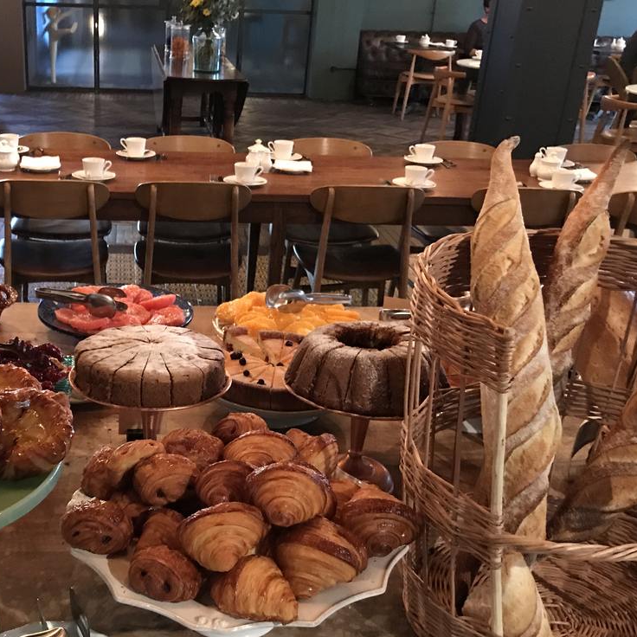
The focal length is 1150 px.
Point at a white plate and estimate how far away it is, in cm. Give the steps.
Location: (233, 624)
Opposite edges: (73, 554), (379, 594)
Size in pixels = sqrt((379 - 73)**2 + (594 - 554)**2) = 309 px
True size ~ 27.9 cm
Distance from the camera = focal length * true size / size in pixels = 1150 * 27.9 / 309 = 103.8 cm
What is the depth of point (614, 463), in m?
1.105
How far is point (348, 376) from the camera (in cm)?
131.5
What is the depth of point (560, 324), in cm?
114.4
